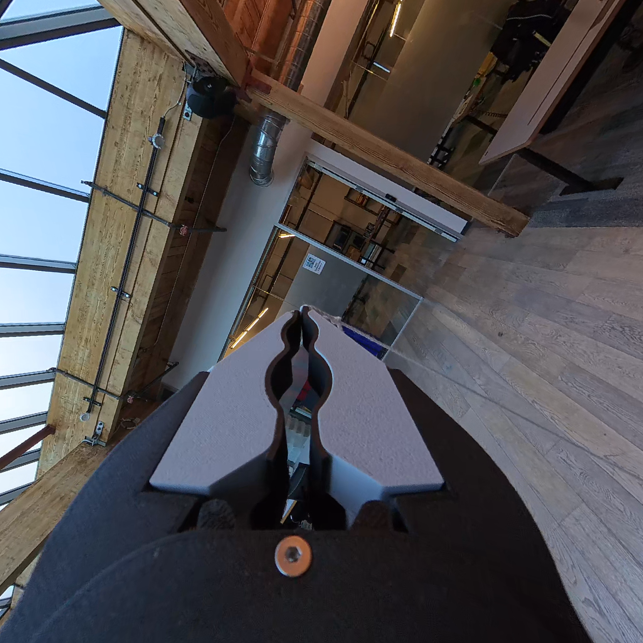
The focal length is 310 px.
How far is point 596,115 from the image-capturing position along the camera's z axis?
9.796 ft

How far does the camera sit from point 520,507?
0.061m

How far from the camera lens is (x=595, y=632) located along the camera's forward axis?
3.909 feet

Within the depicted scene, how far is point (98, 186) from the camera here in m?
3.143

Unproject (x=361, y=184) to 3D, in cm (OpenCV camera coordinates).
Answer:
(50.2, -180.0, 433.4)

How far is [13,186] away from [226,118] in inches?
95.03

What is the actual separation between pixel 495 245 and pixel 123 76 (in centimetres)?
398.7

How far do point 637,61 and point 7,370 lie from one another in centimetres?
704.3

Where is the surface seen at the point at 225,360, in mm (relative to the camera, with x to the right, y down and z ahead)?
(-32, 13, 98)

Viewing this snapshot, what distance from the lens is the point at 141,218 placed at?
3220 millimetres

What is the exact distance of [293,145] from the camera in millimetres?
4185

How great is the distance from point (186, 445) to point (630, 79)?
4194 mm

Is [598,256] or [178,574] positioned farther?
[598,256]

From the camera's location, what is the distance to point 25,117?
8.775 feet

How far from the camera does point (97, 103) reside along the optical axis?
9.941 feet

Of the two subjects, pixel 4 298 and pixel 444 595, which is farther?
pixel 4 298
